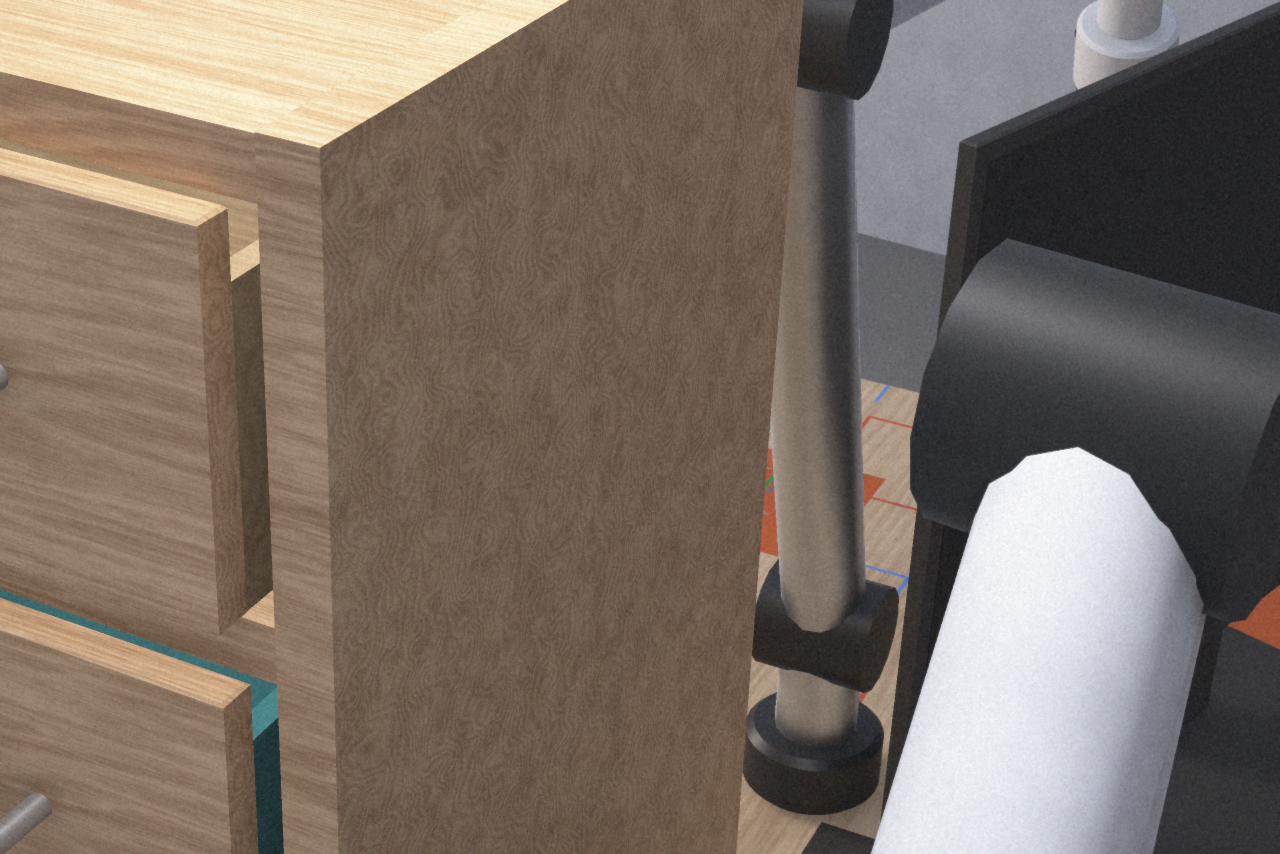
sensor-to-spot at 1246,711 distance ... 128.1 centimeters.
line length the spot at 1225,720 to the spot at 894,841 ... 87.7 centimeters.
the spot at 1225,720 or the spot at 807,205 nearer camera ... The spot at 807,205.
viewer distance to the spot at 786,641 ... 116.5 centimeters.
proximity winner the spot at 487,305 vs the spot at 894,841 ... The spot at 894,841.
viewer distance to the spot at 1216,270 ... 106.2 centimeters.
